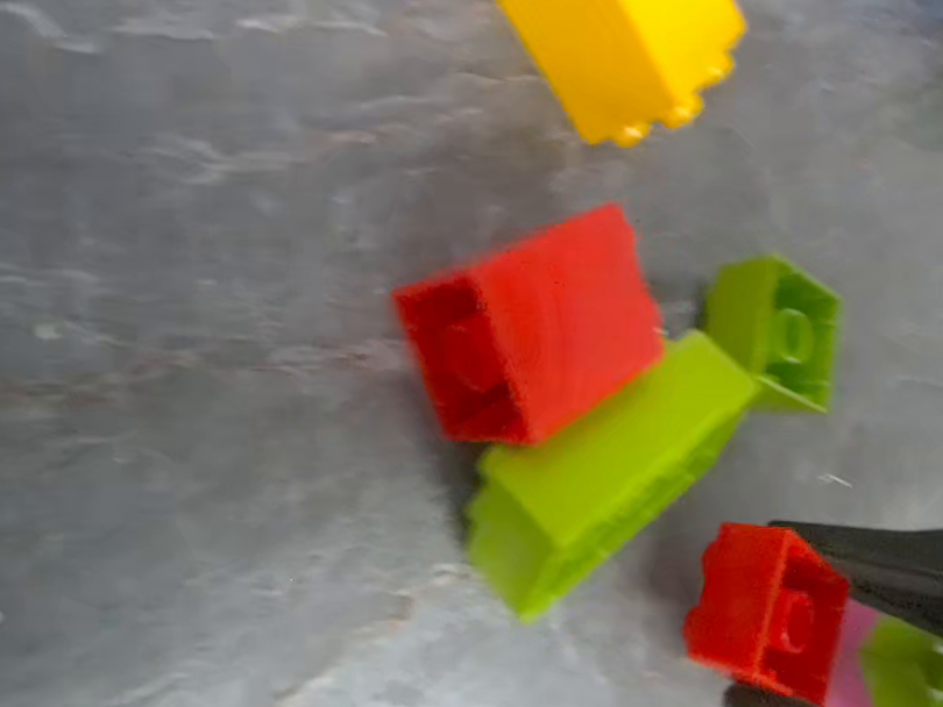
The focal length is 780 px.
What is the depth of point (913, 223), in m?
0.29
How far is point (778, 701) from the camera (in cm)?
17.8
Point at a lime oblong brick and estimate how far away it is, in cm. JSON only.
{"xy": [603, 468], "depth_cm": 14.9}
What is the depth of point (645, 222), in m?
0.20
